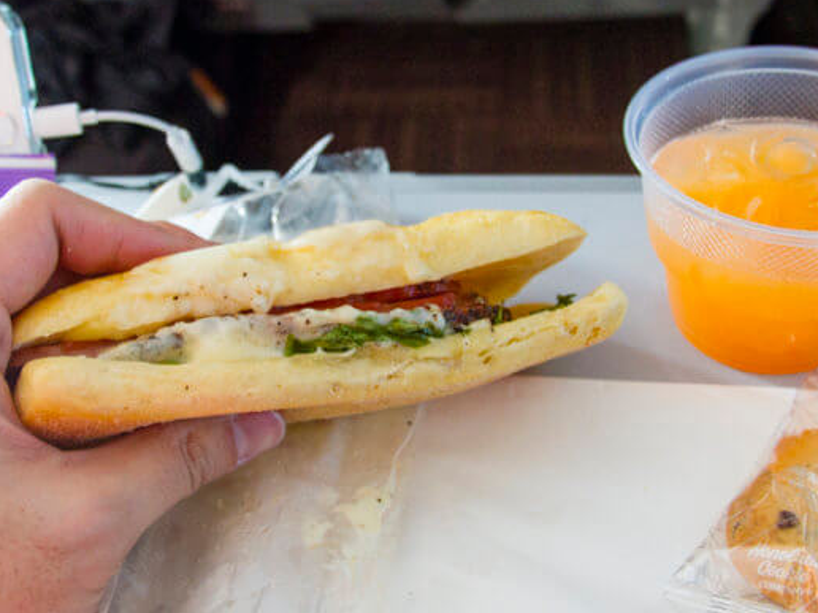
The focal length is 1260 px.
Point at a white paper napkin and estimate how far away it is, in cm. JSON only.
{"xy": [598, 572], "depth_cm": 28.3}
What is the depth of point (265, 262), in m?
0.301
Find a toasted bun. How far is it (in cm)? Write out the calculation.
Pixel: (303, 376)
Edge pixels: (21, 414), (619, 322)
Apparent span = √((619 − 21)² + (414 − 322)²) = 605 px
True span ≈ 13.8 cm
Distance from the camera = focal length × true span ÷ apparent span = 1260 × 13.8 ÷ 605 = 28.7 cm
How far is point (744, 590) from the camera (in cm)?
27.6
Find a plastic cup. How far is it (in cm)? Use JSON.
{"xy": [774, 263], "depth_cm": 30.0}
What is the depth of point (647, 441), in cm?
31.0
